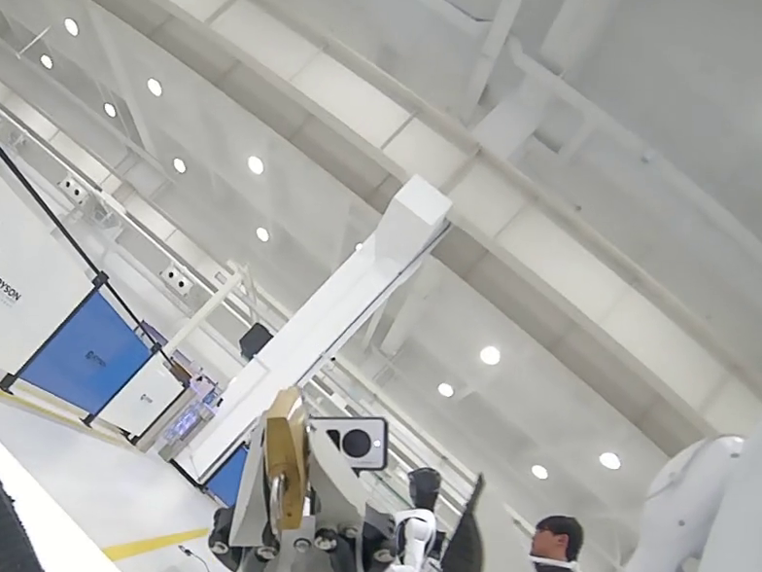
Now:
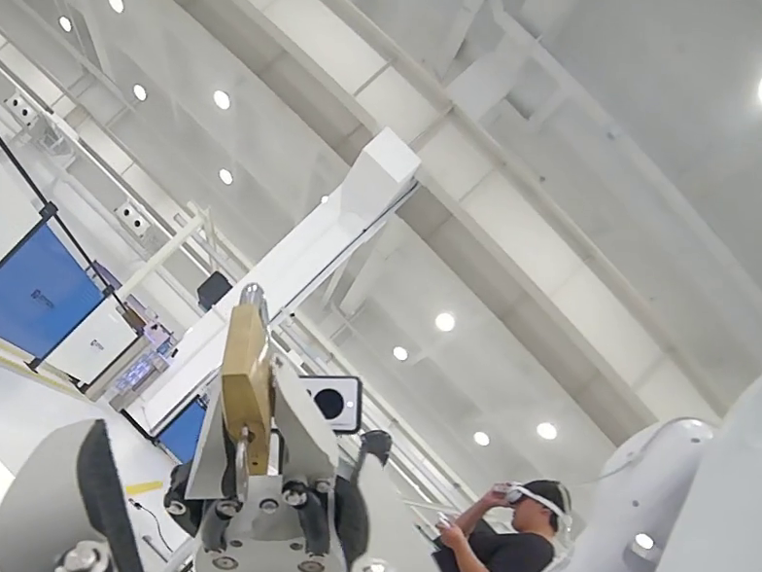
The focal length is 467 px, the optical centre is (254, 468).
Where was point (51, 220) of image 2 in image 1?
[102, 287]
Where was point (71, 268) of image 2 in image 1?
[121, 330]
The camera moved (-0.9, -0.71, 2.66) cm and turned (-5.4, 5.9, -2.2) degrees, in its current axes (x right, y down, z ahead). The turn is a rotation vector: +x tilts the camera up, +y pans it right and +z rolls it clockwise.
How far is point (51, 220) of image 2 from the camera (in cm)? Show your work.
Same point in image 1: (102, 287)
Lens distortion: small
With the camera's turn undone = (102, 287) rotated by (5.4, -5.9, 2.2) degrees = (47, 218)
Shift in x = 47 - 51 = -4 px, too small to triangulate
Depth by eye: about 314.2 cm
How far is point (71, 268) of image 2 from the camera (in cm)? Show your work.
Same point in image 1: (121, 330)
Lens distortion: small
With the camera's turn undone = (121, 330) rotated by (5.4, -5.9, 2.2) degrees = (68, 268)
Shift in x = 68 - 71 = -3 px, too small to triangulate
Depth by eye: about 369.4 cm
